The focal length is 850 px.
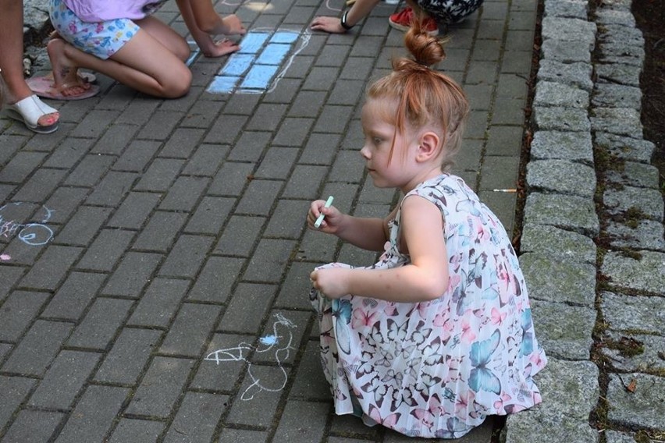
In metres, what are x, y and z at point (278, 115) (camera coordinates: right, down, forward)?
(-0.28, -0.55, 4.41)

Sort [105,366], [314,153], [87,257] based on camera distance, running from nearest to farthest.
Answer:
[105,366] → [87,257] → [314,153]

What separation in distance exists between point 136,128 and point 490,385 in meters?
2.58

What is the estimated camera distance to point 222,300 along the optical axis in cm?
318

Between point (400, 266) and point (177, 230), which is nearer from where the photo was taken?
point (400, 266)

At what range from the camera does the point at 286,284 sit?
3258mm

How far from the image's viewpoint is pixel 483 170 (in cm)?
387

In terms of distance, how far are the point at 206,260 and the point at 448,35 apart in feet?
8.09

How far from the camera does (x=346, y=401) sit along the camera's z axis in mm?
2574

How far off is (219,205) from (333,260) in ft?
2.19

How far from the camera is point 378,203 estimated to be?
370cm

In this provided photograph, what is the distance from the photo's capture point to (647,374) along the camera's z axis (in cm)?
275

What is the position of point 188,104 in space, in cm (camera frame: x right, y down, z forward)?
(-78, -63, 458)

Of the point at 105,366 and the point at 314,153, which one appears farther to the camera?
the point at 314,153

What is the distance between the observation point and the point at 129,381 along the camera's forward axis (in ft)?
9.30

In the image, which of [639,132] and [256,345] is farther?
[639,132]

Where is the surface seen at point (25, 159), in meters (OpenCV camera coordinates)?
(-1.50, -0.30, 4.15)

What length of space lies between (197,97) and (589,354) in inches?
105

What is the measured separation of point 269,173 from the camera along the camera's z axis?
3947 mm

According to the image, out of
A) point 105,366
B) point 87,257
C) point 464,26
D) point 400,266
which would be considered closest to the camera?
point 400,266

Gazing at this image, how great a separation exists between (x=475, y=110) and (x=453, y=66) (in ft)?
1.69

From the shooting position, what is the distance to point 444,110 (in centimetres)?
240

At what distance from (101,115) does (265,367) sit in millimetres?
2209
